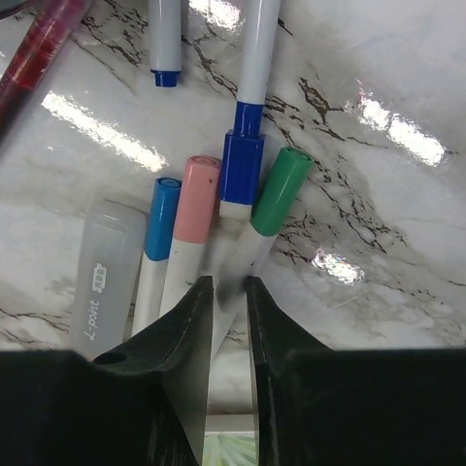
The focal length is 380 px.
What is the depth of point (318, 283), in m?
0.157
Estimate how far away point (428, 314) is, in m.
0.158
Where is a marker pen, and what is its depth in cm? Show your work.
Location: (198, 194)
Edges: (173, 233), (206, 239)
Apparent size = √((206 - 173)² + (239 - 233)²) = 34 px
Physical size ≈ 1.2 cm
Distance from the camera = focal length · physical size / apparent size = 380 · 1.2 / 34 = 13.4 cm
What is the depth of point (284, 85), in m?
0.125
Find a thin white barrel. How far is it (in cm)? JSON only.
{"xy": [258, 60], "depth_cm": 11.5}
